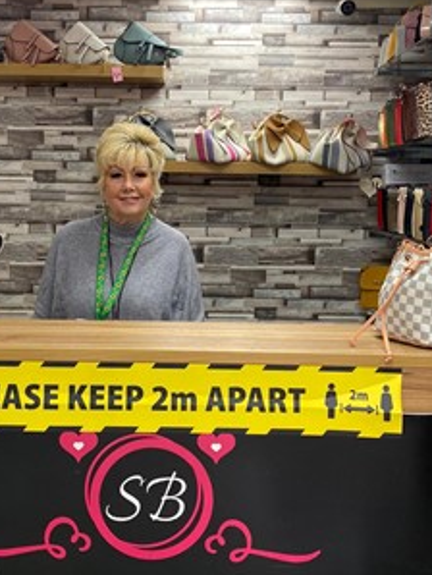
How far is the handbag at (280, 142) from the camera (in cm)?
392.2
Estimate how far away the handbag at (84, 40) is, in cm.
389.3
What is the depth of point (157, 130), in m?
3.96
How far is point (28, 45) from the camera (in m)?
3.95
